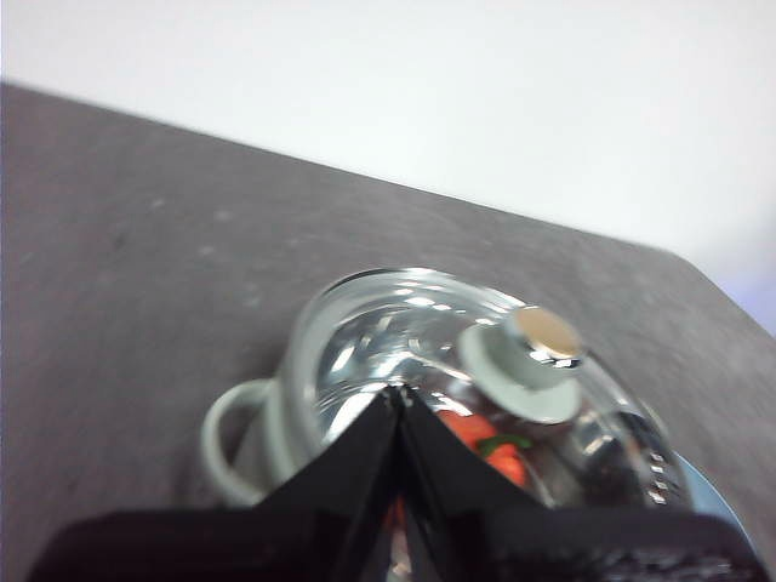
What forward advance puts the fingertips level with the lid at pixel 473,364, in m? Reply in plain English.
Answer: Looking down the gripper's axis, the fingertips are behind the lid at pixel 473,364 by 0.137 m.
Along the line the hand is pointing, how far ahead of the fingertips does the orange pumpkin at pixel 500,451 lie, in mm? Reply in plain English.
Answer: The gripper's remaining advance to be level with the orange pumpkin at pixel 500,451 is 154 mm.
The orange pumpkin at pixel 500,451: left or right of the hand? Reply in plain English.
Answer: In this image, the orange pumpkin at pixel 500,451 sits on the gripper's right.
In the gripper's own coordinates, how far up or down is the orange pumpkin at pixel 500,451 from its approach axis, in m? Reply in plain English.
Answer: The TCP, moving up or down in the gripper's frame to center on the orange pumpkin at pixel 500,451, needs to go 0.129 m down.
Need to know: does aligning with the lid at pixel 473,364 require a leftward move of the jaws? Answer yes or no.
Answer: no
